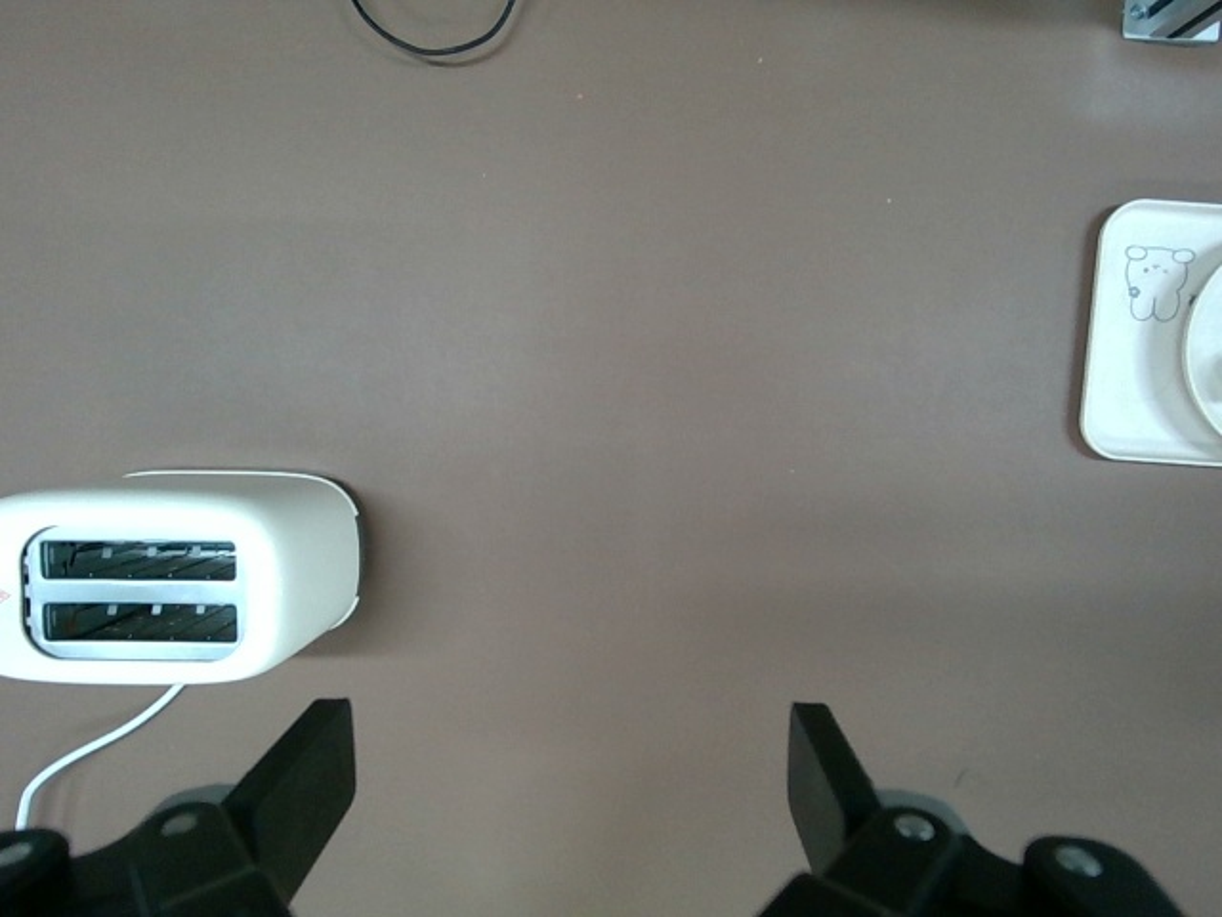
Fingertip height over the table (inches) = 18.8
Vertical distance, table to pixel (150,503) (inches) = 5.6
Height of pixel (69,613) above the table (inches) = 5.3
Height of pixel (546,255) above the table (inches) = 0.0
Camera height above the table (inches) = 25.1
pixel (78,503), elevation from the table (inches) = 5.9
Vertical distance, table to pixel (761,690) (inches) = 0.0
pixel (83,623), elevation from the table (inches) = 4.6
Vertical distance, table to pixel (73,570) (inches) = 5.0
